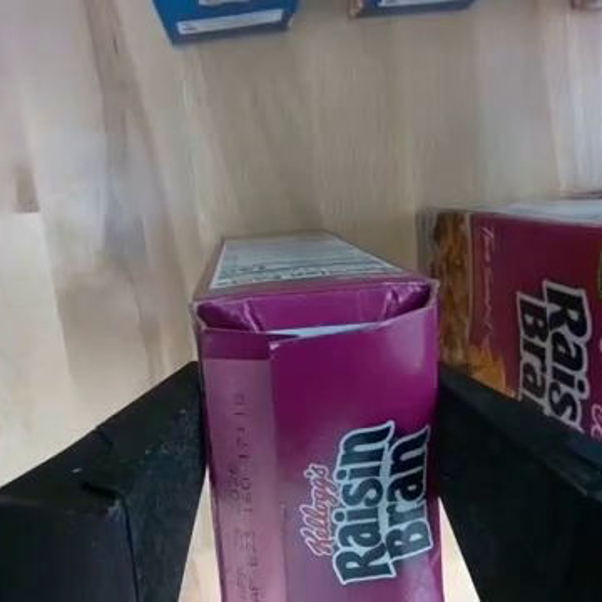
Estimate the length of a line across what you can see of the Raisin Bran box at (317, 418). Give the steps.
Physical span ≈ 3.8 cm
Edges: (208, 420), (434, 416)
Apparent span = √((434 − 208)² + (420 − 416)²) = 226 px
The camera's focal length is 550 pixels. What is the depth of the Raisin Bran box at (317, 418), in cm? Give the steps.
Depth = focal length × physical span ÷ apparent span = 550 × 3.8 ÷ 226 = 9.2 cm
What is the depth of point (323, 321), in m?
0.09
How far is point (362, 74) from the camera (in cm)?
19.8
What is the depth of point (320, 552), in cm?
9.2
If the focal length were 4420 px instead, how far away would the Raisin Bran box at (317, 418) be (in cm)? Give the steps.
Depth = focal length × physical span ÷ apparent span = 4420 × 3.8 ÷ 226 = 74.3 cm
